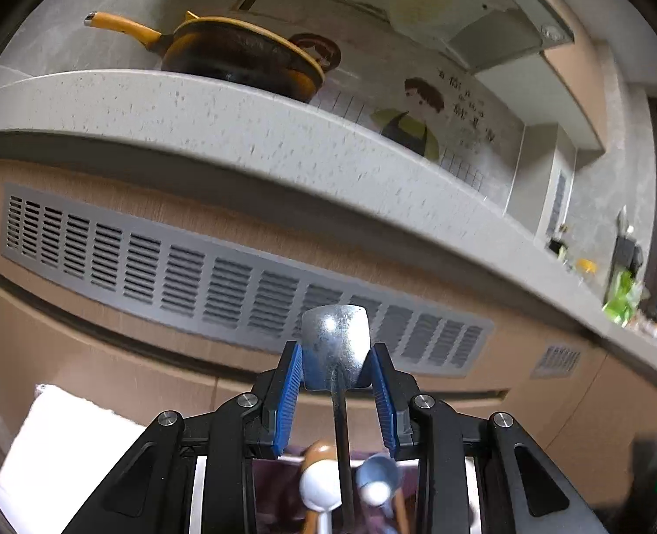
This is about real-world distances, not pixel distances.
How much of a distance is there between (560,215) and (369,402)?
3.552 feet

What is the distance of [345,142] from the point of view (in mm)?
165

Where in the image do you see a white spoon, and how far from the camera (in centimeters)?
(318, 486), 14.1 centimeters

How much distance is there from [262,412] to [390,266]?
173 mm

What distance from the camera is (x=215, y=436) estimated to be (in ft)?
0.195

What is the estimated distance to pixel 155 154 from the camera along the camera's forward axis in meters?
0.157

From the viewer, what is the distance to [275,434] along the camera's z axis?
68 mm

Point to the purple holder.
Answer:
(281, 499)

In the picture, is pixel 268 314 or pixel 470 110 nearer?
pixel 268 314

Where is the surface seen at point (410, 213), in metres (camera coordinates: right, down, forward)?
(0.060, -0.040, 0.190)

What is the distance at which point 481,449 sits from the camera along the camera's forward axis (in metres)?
0.059

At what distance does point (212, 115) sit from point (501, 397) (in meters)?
0.537

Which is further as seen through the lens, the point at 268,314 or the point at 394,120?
the point at 394,120

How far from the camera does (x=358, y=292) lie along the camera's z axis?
22.4cm

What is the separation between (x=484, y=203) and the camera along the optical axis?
0.666 ft

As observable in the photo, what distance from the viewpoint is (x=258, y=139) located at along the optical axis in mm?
153

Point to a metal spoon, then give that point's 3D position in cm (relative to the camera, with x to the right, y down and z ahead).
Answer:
(335, 340), at (0.4, 3.6, 12.8)

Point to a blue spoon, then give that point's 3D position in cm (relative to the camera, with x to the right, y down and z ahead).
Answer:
(377, 479), at (3.7, 16.2, 15.6)

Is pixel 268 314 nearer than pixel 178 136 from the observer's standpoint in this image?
No

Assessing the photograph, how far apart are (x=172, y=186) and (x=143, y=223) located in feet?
0.119

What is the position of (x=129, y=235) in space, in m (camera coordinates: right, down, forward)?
(-0.155, -0.027, 0.166)
